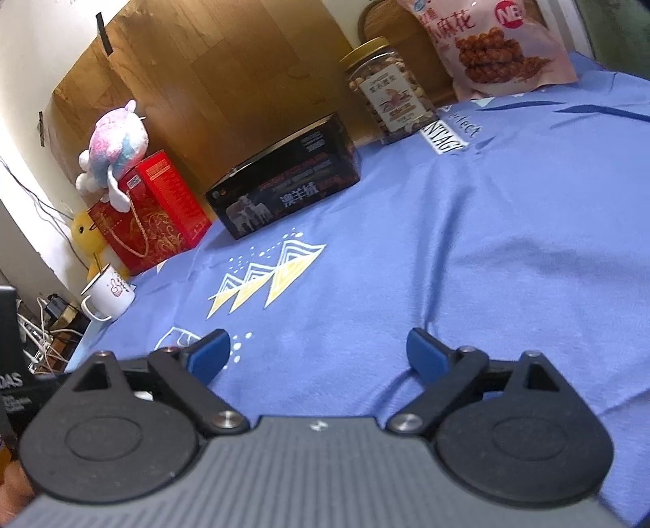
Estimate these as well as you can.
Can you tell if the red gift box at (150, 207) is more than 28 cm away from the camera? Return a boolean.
True
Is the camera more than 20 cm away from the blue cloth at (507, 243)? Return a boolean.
False
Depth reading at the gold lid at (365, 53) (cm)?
35.2 cm
